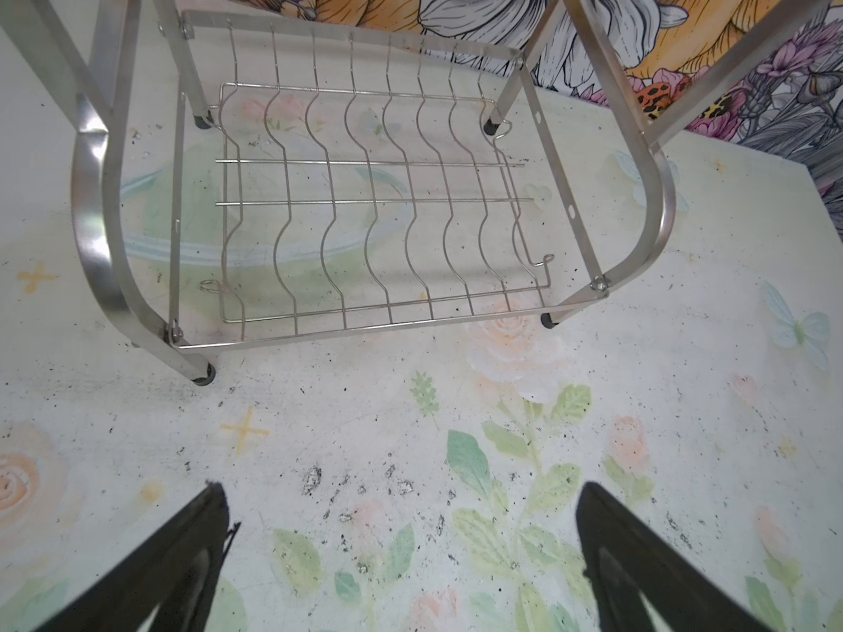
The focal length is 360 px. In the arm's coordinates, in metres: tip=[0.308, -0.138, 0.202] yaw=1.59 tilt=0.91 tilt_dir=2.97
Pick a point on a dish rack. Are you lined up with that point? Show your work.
Dish rack: pixel (366, 216)
Going straight down, the gripper lands at: (339, 490)
Offset right in the image: about 0.010 m
Offset up in the image: about 0.224 m
Image right, in the arm's axes = (cos(yaw), sin(yaw)) = (cos(1.59), sin(1.59)) = (-0.019, 1.000)
Image up, in the arm's axes = (-sin(yaw), cos(yaw)) = (-1.000, -0.019)
Move = offset right * image right + offset up * image up = 0.010 * (-0.019, 1.000) + 0.224 * (-1.000, -0.019) = (-0.224, 0.006) m
New position = tip + move = (0.308, -0.138) + (-0.224, 0.006) = (0.084, -0.132) m
Length of the move = sqrt((-0.224)^2 + 0.006^2) = 0.224 m
Lined up (within 0.02 m)? 0.224 >= 0.02, so no
